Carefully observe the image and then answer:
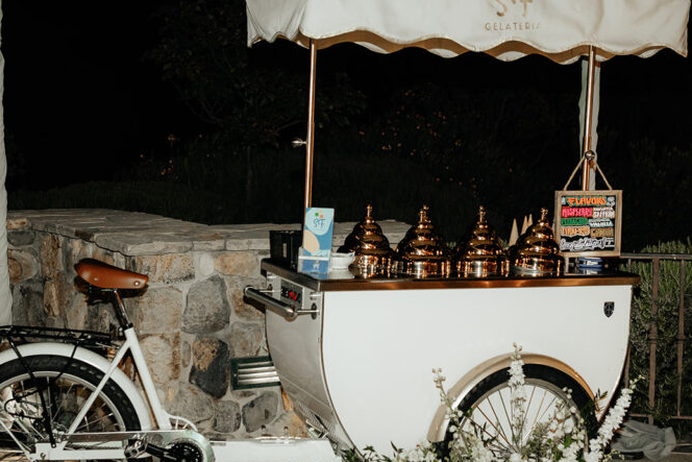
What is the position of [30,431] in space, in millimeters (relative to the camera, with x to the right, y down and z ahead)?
(-1252, 795, 3887)

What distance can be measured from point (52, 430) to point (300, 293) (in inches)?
44.3

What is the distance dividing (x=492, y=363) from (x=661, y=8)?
1.69 m

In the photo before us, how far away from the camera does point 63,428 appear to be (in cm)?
398

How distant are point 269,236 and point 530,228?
4.25 ft

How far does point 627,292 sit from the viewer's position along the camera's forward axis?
13.7ft

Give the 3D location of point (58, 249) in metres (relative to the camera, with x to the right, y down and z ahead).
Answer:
(-1.60, 0.10, 5.44)

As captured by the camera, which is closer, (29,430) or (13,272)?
(29,430)

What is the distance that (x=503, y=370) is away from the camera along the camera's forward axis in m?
3.92

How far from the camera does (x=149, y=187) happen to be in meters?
10.5

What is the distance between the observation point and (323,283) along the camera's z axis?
3.69 meters

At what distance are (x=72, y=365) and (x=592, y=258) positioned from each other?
2.23m

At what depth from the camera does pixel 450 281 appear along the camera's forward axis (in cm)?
382

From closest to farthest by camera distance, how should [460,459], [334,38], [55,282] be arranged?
1. [460,459]
2. [334,38]
3. [55,282]

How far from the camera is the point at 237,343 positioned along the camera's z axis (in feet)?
16.0

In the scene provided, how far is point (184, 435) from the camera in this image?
13.0 feet

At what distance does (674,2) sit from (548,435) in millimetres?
1929

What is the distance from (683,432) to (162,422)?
3144 millimetres

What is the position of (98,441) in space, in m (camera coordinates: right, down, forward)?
(-0.99, 0.84, 3.91)

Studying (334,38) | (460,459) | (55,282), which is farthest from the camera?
(55,282)

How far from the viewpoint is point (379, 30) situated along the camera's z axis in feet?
12.3

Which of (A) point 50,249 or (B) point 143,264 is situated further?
(A) point 50,249

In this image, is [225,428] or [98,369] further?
[225,428]
